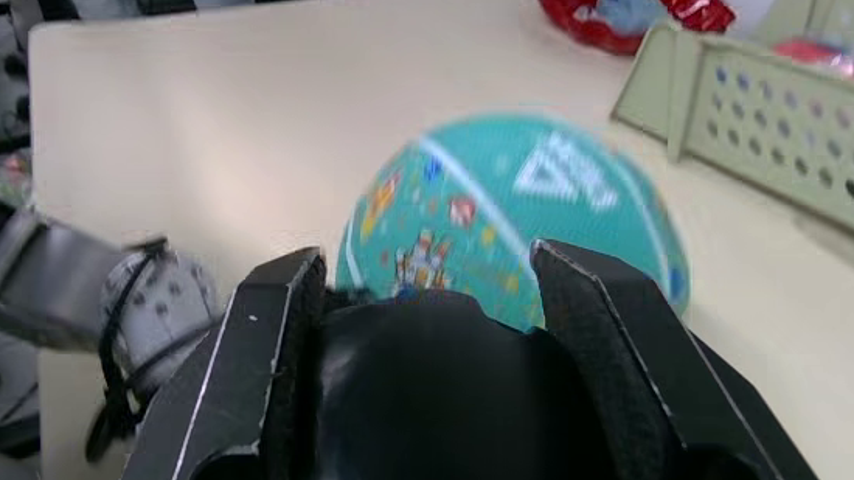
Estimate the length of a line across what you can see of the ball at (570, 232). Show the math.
Physical span: about 14.3 cm
Opposite edges: (371, 186), (684, 259)
Span in the image = sqrt((684 - 371)^2 + (259 - 186)^2) = 321 px
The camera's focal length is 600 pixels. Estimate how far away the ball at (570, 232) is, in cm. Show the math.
Distance = focal length * physical span / span in the image = 600 * 14.3 / 321 = 26.7 cm
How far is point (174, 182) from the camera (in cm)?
49.9
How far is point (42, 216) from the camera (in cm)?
30.6
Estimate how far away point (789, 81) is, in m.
0.439
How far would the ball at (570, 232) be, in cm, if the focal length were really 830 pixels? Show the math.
Distance = focal length * physical span / span in the image = 830 * 14.3 / 321 = 37.0 cm
